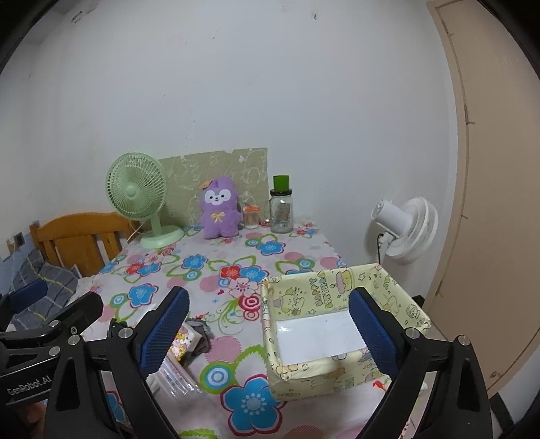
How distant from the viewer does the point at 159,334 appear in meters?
0.07

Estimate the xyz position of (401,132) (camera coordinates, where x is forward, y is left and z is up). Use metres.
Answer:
(0.704, -0.588, 0.435)

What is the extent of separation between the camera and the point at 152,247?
62.0 centimetres

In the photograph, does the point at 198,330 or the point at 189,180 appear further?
the point at 189,180

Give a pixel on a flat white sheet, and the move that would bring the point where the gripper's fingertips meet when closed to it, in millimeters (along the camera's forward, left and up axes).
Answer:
(317, 332), offset (162, -76, -121)

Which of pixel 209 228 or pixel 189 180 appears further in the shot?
pixel 189 180

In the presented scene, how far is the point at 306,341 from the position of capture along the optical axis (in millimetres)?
278

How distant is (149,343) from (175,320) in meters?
0.03

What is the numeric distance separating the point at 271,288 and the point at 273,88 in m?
0.69

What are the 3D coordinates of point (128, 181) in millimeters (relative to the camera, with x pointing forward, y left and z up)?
(486, 403, 144)

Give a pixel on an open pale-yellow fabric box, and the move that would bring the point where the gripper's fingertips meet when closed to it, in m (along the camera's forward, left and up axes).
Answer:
(324, 293), offset (0.175, -0.085, -0.060)

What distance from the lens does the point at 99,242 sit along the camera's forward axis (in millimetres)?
760

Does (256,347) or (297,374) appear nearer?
(297,374)

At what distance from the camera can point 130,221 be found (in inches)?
28.08

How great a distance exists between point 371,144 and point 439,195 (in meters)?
0.54

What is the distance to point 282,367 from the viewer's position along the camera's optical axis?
15.6 cm

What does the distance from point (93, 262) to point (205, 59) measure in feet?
3.46

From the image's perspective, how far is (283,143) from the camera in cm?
70.8

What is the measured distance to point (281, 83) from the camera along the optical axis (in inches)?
24.38
